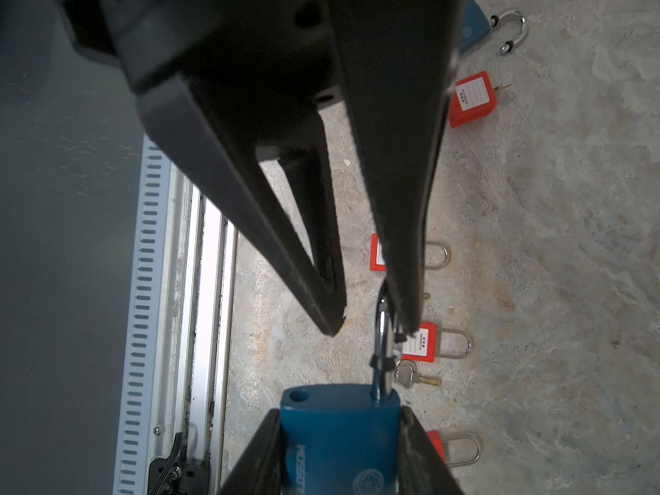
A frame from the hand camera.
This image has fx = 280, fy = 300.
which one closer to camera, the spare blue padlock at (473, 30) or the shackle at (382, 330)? the shackle
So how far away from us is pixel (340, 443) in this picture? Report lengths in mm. 76 millimetres
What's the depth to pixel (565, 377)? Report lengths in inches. 11.6 inches
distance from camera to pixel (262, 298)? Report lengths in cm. 33.6 centimetres
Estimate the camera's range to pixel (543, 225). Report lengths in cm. 31.4 centimetres
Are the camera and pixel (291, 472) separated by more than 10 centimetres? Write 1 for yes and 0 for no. 0
